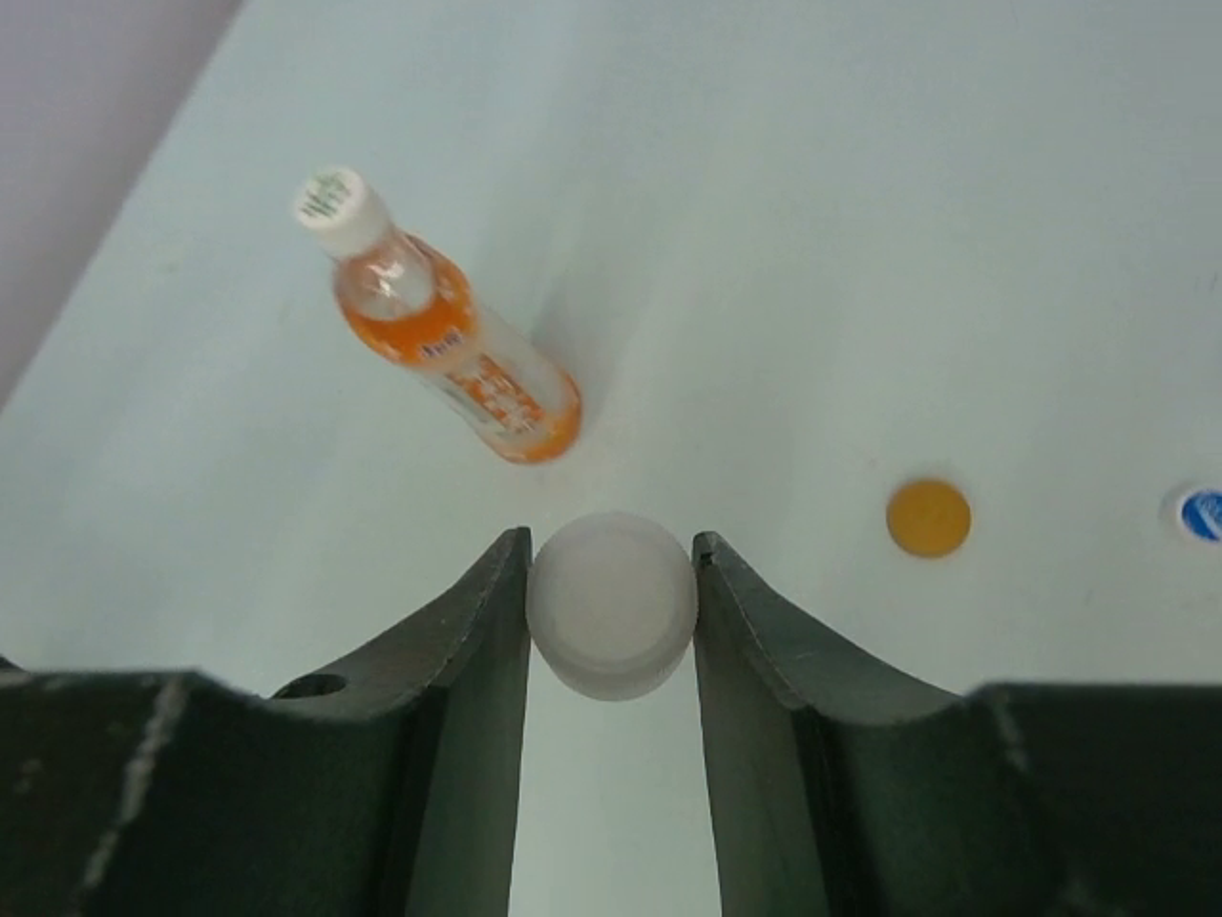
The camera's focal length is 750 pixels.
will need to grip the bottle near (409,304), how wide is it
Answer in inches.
1.8 inches

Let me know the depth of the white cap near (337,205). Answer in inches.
10.8 inches

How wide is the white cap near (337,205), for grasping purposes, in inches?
1.3 inches

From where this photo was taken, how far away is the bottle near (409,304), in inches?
12.0 inches

